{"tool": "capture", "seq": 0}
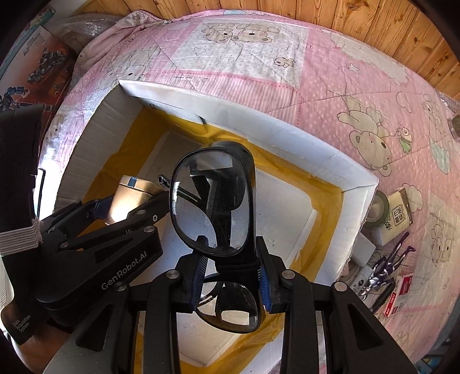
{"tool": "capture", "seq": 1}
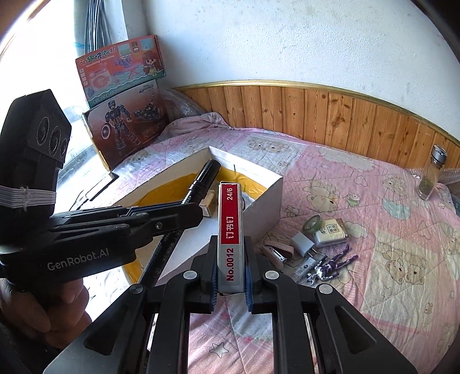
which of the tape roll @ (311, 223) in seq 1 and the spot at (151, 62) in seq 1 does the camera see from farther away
The spot at (151, 62) in seq 1 is the farther one.
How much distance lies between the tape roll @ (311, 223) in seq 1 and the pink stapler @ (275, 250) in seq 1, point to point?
They're about 0.099 m apart.
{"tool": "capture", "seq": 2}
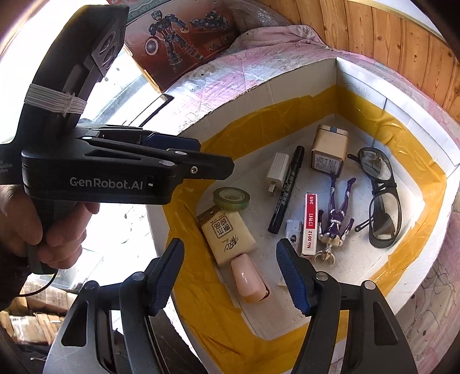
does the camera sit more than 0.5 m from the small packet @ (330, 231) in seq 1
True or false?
False.
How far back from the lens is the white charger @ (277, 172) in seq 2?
It's 0.218 m away.
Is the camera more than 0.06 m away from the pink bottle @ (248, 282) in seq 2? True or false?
True.
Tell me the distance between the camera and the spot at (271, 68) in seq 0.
The depth is 0.224 m.
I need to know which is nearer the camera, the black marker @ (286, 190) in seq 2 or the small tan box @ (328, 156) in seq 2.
It's the small tan box.
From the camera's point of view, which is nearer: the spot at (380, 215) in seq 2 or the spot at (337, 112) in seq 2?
Closer: the spot at (380, 215) in seq 2
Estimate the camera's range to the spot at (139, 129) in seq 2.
0.142 m, roughly.
